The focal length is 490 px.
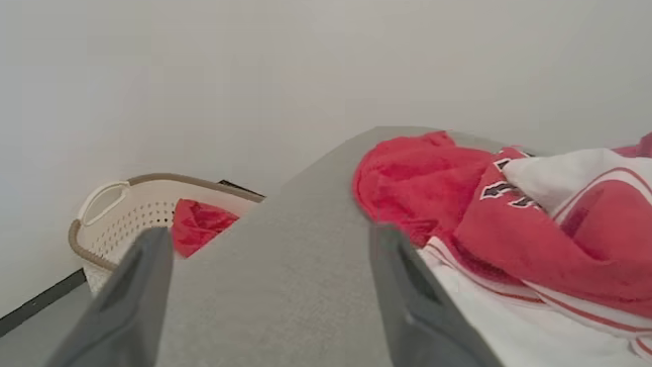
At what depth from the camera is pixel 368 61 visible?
820 mm

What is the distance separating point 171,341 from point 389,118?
2.049ft

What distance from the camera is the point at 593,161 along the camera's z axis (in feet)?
1.023

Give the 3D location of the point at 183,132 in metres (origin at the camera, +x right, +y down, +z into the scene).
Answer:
(-0.275, -0.098, 0.933)

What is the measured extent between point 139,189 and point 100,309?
80.1 centimetres

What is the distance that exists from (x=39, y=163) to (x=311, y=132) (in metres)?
0.466

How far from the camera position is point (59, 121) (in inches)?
26.35

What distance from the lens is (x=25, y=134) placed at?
62.8 cm

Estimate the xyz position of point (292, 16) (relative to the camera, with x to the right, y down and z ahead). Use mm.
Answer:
(-59, -287, 854)

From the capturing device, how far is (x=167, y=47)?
811 millimetres

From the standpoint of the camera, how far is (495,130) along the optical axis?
0.764 meters

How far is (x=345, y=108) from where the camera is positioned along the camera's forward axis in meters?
0.875

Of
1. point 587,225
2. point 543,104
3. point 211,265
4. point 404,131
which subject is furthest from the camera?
point 543,104

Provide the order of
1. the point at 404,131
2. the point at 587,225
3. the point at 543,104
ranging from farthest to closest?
1. the point at 543,104
2. the point at 404,131
3. the point at 587,225

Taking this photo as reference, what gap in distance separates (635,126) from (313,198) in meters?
0.484

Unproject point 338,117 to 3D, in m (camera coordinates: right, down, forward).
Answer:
(0.021, -0.117, 0.890)

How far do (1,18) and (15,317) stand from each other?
447 millimetres

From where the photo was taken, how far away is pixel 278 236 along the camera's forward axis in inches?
15.20

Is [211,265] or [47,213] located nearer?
[211,265]

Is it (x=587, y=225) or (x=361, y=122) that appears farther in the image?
(x=361, y=122)

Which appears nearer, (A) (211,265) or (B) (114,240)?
(A) (211,265)

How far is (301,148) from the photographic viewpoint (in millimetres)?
956

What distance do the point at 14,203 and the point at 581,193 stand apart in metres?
0.680
